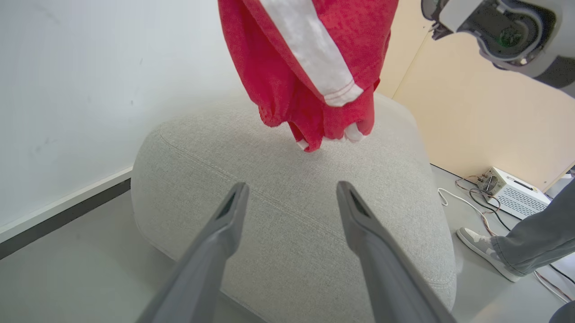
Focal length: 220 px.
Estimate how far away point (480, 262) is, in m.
0.876
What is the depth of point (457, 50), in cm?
123.8
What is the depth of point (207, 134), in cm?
35.0
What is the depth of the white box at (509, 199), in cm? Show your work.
True span ≈ 22.6 cm
Opposite edges: (504, 211), (520, 179)
Apparent span = √((520 - 504)² + (211 - 179)²) = 36 px
Distance = focal length × true span / apparent span = 220 × 22.6 / 36 = 138.1 cm
